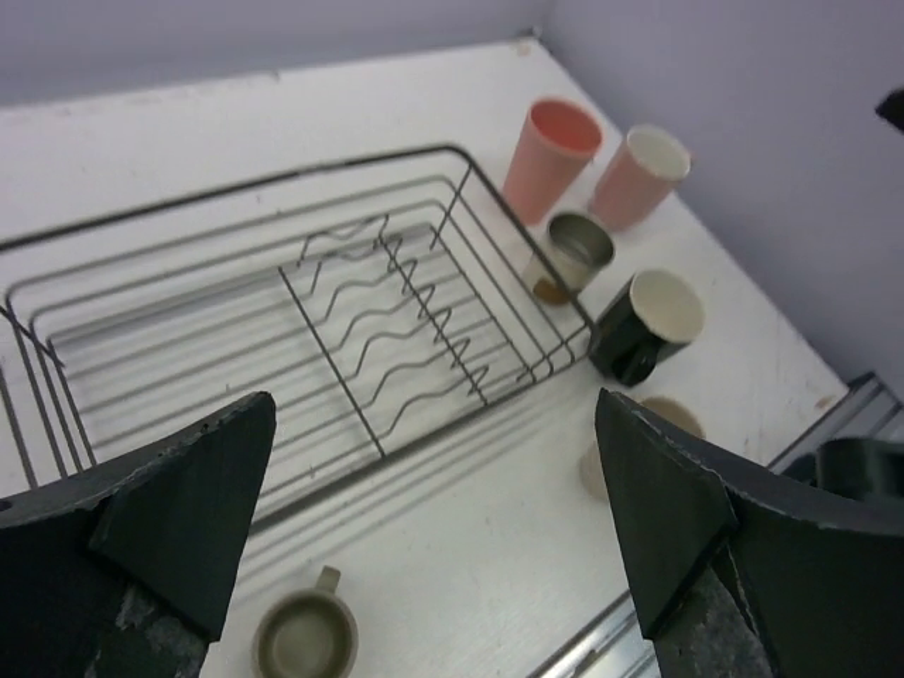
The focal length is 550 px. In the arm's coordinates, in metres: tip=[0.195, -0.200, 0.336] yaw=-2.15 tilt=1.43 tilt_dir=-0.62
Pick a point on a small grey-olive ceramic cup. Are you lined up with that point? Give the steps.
Small grey-olive ceramic cup: at (305, 639)
Spot straight below the gripper: (332, 599)
Gap right in the image ≈ -0.014 m
Gap up in the image ≈ -0.024 m
Image right, in the arm's axes = (cos(yaw), sin(yaw)) = (cos(-2.15), sin(-2.15)) = (-0.547, -0.837)
Image up, in the arm's axes = (-sin(yaw), cos(yaw)) = (0.837, -0.547)
Move = gap right × image right + gap up × image up = -0.014 × (-0.547, -0.837) + (-0.024) × (0.837, -0.547) = (-0.012, 0.025) m
New position = tip + move = (0.195, -0.200) + (-0.012, 0.025) = (0.183, -0.175) m
Distance to move = √((-0.012)² + 0.025²) = 0.028 m
Lined up (within 0.02 m)? 0.028 ≥ 0.02, so no
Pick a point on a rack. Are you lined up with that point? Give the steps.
Rack: at (349, 288)
Spot straight below the gripper: (332, 599)
Gap right in the image ≈ -0.016 m (measured in the arm's xy plane; from this camera angle, the point appears right of the landing spot)
Gap up in the image ≈ 0.286 m
Image right, in the arm's axes = (cos(yaw), sin(yaw)) = (cos(-2.15), sin(-2.15)) = (-0.547, -0.837)
Image up, in the arm's axes = (-sin(yaw), cos(yaw)) = (0.837, -0.547)
Move = gap right × image right + gap up × image up = -0.016 × (-0.547, -0.837) + 0.286 × (0.837, -0.547) = (0.248, -0.143) m
New position = tip + move = (0.195, -0.200) + (0.248, -0.143) = (0.443, -0.343) m
Distance to move = √(0.248² + (-0.143)²) = 0.286 m
Lined up (within 0.02 m)? 0.286 ≥ 0.02, so no
